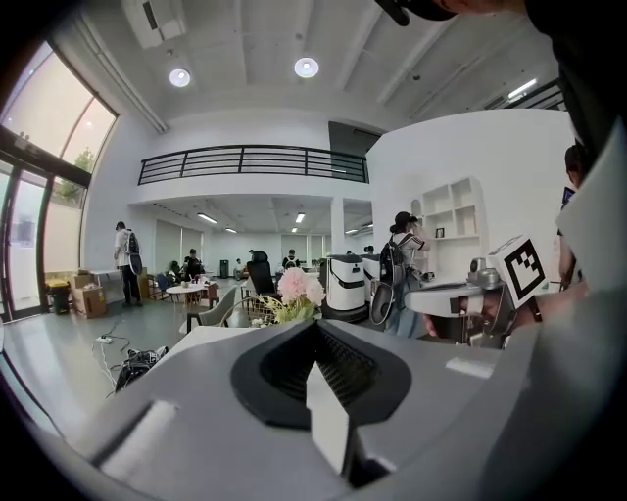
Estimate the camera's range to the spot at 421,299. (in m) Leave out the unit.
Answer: 0.16
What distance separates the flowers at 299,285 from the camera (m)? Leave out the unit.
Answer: 0.30
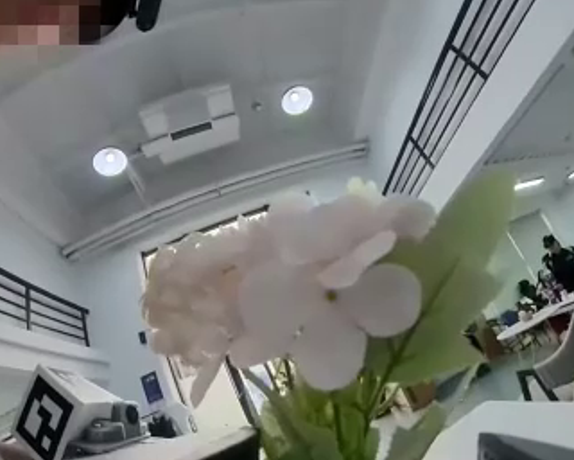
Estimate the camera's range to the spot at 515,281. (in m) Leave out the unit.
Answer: 4.32
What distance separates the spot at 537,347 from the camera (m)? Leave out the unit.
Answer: 2.70
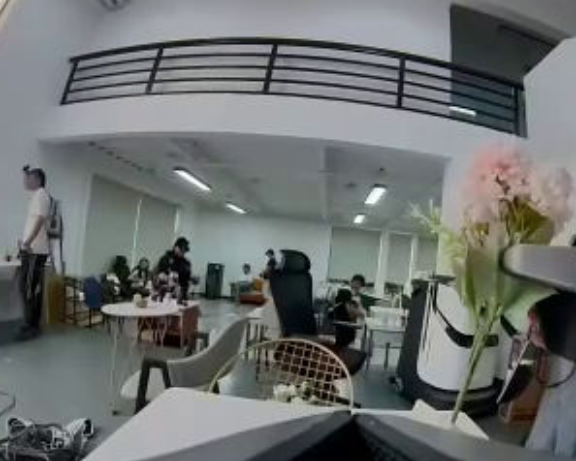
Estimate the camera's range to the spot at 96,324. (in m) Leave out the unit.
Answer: 4.35
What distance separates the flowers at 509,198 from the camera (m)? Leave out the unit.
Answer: 0.20
